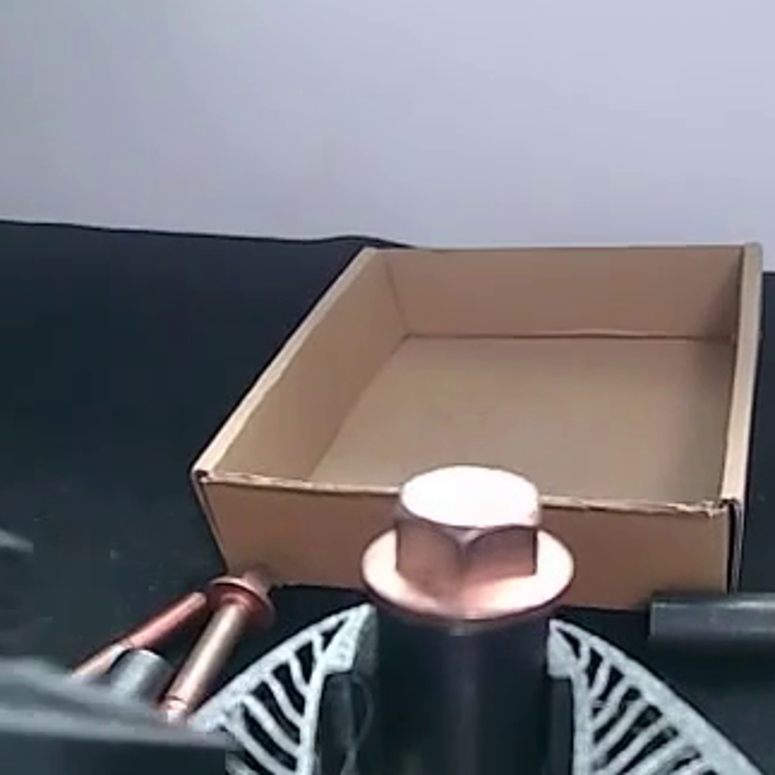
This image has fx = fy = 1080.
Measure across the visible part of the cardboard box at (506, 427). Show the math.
Real size: about 15.8 cm
Opposite edges: (224, 427), (749, 427)
Size in pixels = 749 - 224 = 525 px
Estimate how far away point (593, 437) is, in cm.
37.3
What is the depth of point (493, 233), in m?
0.505
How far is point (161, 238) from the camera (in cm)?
57.2
